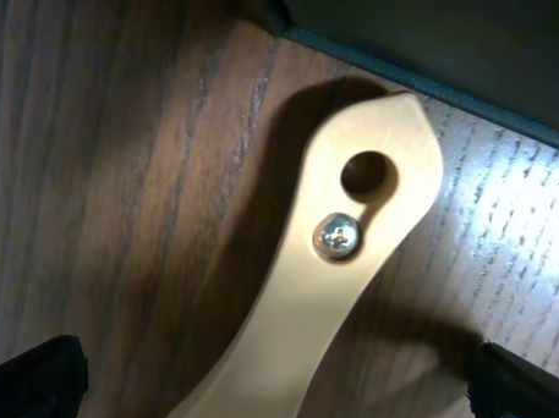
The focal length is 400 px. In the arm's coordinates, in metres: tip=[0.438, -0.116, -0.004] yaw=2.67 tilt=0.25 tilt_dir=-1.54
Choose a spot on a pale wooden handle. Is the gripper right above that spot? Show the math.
Pale wooden handle: at (328, 281)
Where the gripper would land: (276, 361)
Gap right in the image ~ 0.012 m
Gap up in the image ~ 0.025 m
Image right, in the arm's axes = (cos(yaw), sin(yaw)) = (cos(2.67), sin(2.67)) = (-0.891, 0.454)
Image up, in the arm's axes = (-sin(yaw), cos(yaw)) = (-0.454, -0.891)
Move = gap right * image right + gap up * image up = 0.012 * (-0.891, 0.454) + 0.025 * (-0.454, -0.891) = (-0.022, -0.017) m
New position = tip + move = (0.438, -0.116) + (-0.022, -0.017) = (0.416, -0.133) m
Distance to move = sqrt((-0.022)**2 + (-0.017)**2) = 0.028 m
Lined up (within 0.02 m)? 0.028 >= 0.02, so no
